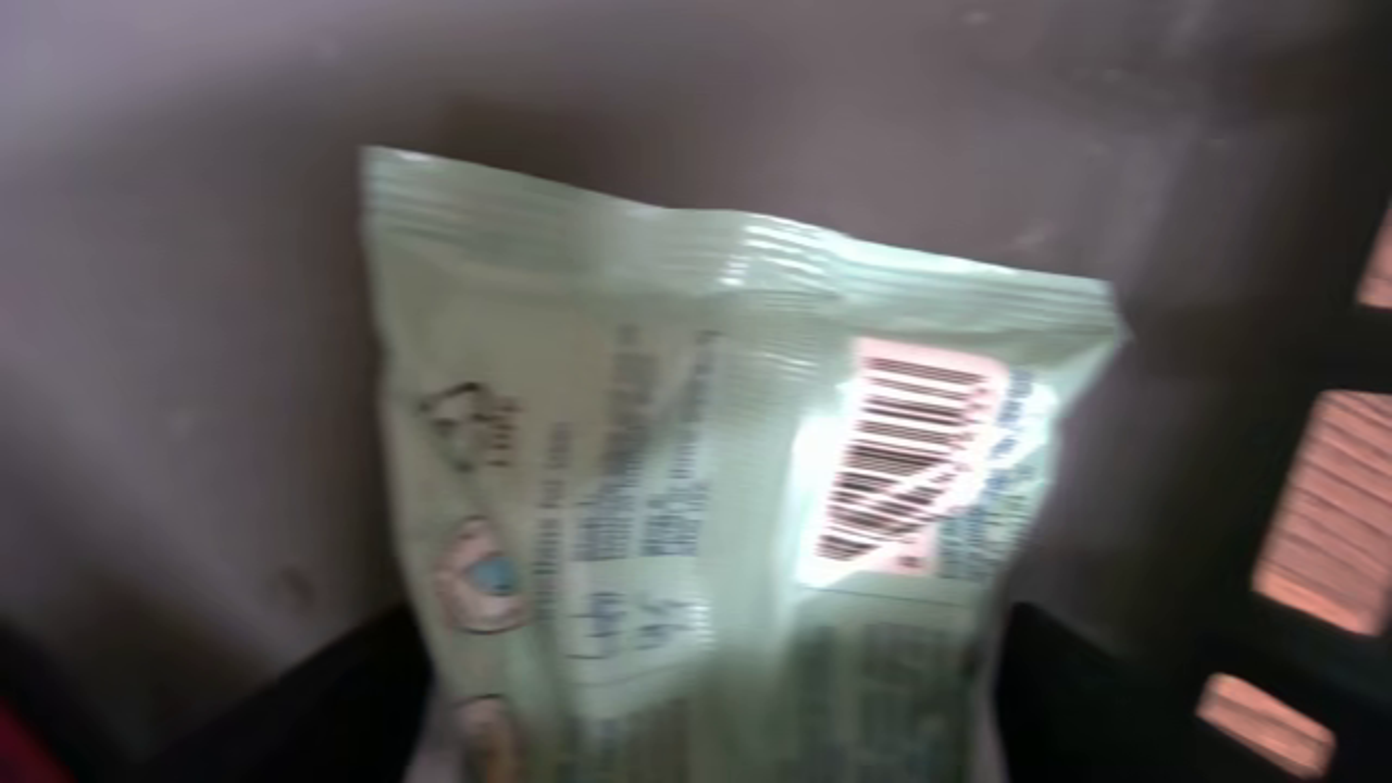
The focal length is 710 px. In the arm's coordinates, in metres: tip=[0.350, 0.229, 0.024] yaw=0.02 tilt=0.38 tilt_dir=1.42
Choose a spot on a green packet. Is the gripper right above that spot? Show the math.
Green packet: at (723, 403)
Spot straight below the gripper: (691, 643)
Gap right in the image ~ 0.003 m
Gap up in the image ~ 0.034 m
Image right, in the arm's axes = (cos(yaw), sin(yaw)) = (cos(0.02), sin(0.02)) = (1.000, 0.020)
Image up, in the arm's axes = (-sin(yaw), cos(yaw)) = (-0.020, 1.000)
Move = gap right * image right + gap up * image up = 0.003 * (1.000, 0.020) + 0.034 * (-0.020, 1.000) = (0.002, 0.034) m
Goal = tip + move = (0.350, 0.229) + (0.002, 0.034) = (0.352, 0.263) m
Length of the move = sqrt(0.002**2 + 0.034**2) = 0.034 m
Lined up (within 0.02 m)? 0.034 >= 0.02, so no
